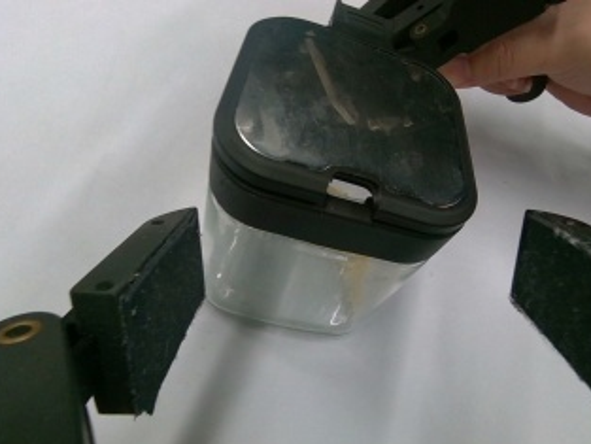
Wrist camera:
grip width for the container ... 72 millimeters.
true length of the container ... 106 millimeters.
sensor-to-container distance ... 112 millimeters.
